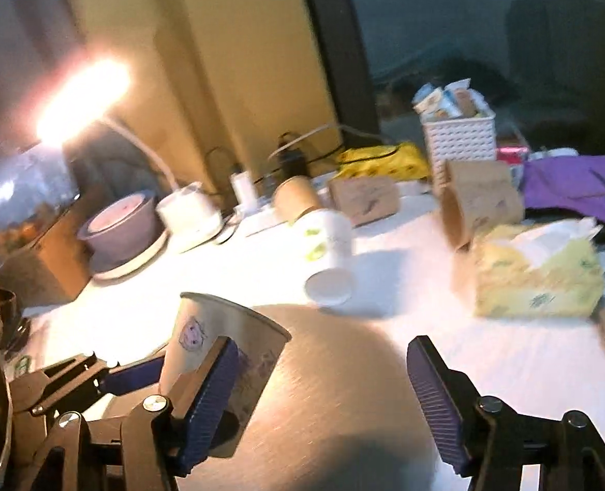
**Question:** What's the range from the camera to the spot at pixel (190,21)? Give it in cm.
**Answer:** around 37.0 cm

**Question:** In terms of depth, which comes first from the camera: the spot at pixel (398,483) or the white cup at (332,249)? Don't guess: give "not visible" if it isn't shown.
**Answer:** the spot at pixel (398,483)

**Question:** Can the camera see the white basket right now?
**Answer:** yes

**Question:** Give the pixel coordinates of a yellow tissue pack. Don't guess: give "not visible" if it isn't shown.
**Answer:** (534,275)

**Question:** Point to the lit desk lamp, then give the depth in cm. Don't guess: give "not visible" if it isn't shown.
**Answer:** (84,100), 31.1 cm

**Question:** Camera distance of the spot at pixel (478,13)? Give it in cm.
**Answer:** around 41.8 cm

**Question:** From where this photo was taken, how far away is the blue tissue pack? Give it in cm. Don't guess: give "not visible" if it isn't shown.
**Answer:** not visible

